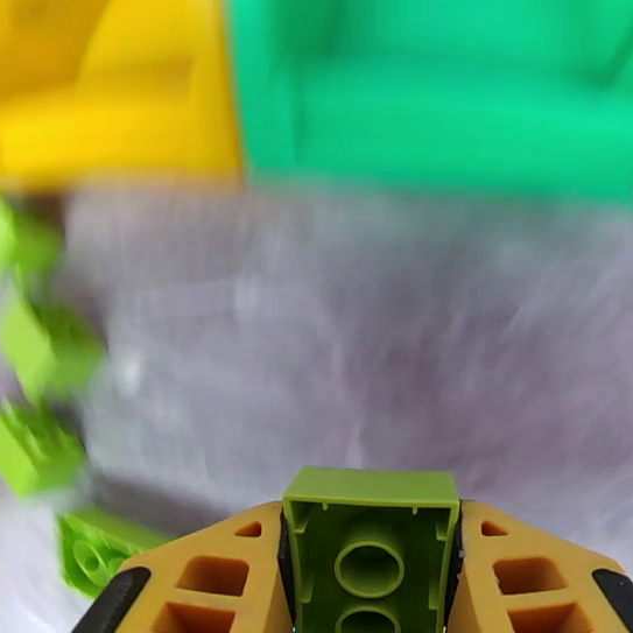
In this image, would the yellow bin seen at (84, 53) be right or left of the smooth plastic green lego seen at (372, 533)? left
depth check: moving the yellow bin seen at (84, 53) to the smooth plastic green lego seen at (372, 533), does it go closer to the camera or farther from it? closer
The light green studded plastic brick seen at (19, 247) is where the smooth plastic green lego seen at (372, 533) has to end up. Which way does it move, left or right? left
